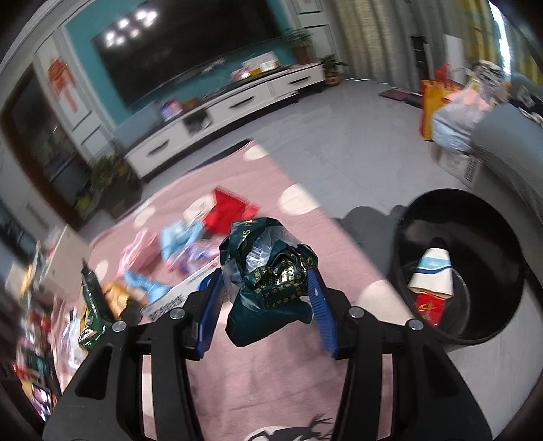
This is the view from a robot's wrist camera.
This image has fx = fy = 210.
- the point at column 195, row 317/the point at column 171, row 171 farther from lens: point at column 171, row 171
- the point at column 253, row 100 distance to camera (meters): 1.64
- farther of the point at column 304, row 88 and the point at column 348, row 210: point at column 304, row 88
